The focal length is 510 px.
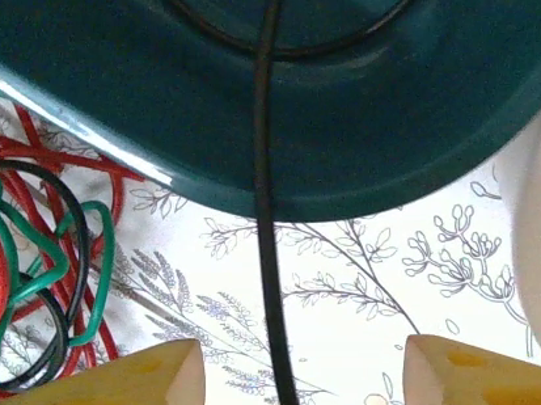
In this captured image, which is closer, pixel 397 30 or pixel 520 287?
pixel 520 287

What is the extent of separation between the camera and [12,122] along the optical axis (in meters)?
0.167

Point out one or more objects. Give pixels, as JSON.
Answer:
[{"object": "black cable", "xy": [266, 182]}]

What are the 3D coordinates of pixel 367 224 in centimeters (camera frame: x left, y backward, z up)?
(-3.1, -16.2, -0.7)

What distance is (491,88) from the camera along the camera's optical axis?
0.086 m

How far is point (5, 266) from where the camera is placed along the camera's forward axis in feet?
0.403

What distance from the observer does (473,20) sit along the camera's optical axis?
11.2 centimetres

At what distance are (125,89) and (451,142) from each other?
0.214 ft

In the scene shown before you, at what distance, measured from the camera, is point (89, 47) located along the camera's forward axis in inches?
4.43

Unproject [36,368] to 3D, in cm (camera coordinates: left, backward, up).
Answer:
(8.3, -18.9, -5.9)

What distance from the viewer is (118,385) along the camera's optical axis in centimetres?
7.6

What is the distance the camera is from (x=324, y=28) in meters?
0.138

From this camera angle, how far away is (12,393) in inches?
7.53

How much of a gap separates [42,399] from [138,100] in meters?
0.057

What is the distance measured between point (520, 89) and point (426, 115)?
24 millimetres

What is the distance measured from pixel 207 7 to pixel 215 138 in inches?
2.18

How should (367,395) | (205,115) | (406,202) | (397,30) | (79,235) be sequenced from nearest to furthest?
(406,202)
(205,115)
(397,30)
(79,235)
(367,395)

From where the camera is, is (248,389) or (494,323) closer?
(494,323)
